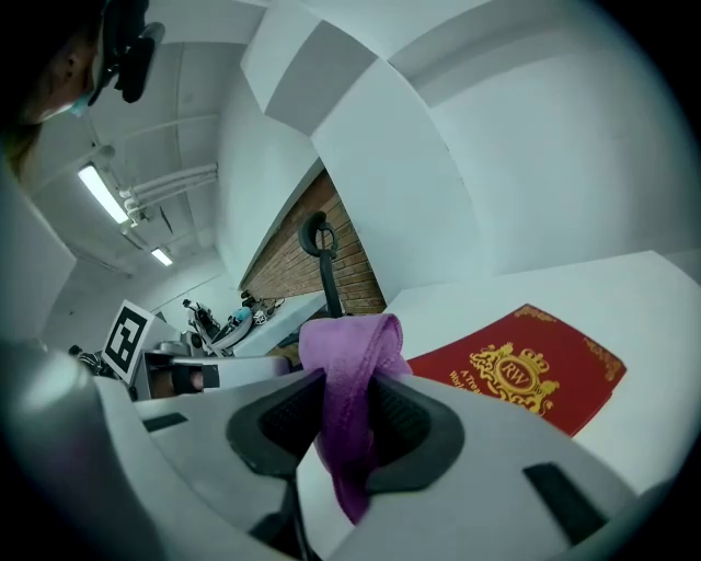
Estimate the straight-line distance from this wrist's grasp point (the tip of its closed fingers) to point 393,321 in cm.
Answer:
4.6

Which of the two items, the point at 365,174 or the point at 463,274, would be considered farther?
the point at 365,174

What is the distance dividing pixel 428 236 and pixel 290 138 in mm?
827

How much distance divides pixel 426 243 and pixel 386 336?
437 mm

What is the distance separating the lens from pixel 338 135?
45.7 cm

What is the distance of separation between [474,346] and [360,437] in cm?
17.6

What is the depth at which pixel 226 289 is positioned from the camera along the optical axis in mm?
3895

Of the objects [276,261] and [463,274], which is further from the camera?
[276,261]

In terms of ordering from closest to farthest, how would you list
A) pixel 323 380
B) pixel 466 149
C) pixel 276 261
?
1. pixel 323 380
2. pixel 466 149
3. pixel 276 261

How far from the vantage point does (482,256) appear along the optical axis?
36.8 centimetres

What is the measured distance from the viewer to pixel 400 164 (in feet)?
1.303

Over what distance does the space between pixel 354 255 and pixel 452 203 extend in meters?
0.646

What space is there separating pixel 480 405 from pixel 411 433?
0.033 metres

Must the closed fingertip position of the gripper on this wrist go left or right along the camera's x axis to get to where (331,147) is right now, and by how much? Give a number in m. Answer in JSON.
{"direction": "left", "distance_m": 0.065}

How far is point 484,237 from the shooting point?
1.132 feet

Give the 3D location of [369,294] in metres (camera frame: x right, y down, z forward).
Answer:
(0.117, 0.060, 1.024)

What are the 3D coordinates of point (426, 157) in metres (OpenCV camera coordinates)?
(0.197, -0.332, 0.344)

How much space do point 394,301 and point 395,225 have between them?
24.6cm

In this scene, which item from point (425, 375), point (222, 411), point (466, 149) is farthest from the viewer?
point (466, 149)

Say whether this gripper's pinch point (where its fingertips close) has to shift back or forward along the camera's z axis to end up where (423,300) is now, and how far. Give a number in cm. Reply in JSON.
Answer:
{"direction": "forward", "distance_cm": 33.3}

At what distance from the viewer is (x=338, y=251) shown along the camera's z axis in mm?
1017

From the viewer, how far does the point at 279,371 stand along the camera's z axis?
5.22 inches

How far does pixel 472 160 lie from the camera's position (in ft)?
0.923

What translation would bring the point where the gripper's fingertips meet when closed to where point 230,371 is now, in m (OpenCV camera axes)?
(-0.095, 0.021, 0.006)

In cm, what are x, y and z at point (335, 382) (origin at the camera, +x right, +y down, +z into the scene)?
(-0.9, 5.9, 9.0)

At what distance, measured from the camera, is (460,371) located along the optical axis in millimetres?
153

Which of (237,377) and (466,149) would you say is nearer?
(237,377)
